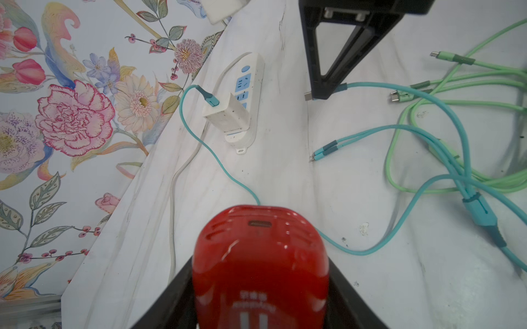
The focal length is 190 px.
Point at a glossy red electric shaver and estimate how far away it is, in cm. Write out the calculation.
Pixel: (259, 244)
Edge pixels: (192, 266), (328, 266)
Size in the image = 328 - 192 = 136 px
Physical size ≈ 5.2 cm
Distance = focal length * physical size / size in the image = 190 * 5.2 / 136 = 7.3 cm
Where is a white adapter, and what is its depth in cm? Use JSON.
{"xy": [228, 113], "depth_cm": 27.0}
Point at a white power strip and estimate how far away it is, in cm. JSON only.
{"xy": [252, 71], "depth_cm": 35.6}
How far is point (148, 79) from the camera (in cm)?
49.1
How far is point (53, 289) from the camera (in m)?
0.488
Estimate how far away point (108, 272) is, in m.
0.405
